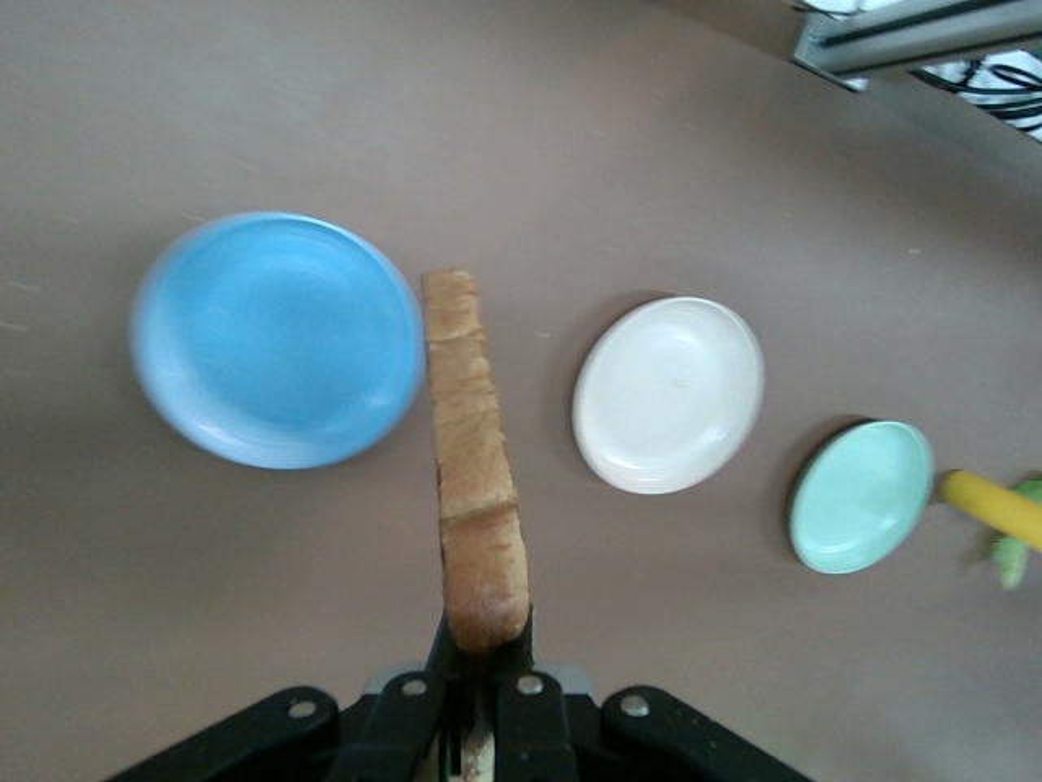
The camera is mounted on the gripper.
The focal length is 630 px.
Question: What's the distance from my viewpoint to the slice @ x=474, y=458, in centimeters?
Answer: 14.7 cm

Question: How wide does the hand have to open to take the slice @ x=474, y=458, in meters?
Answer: 0.016 m

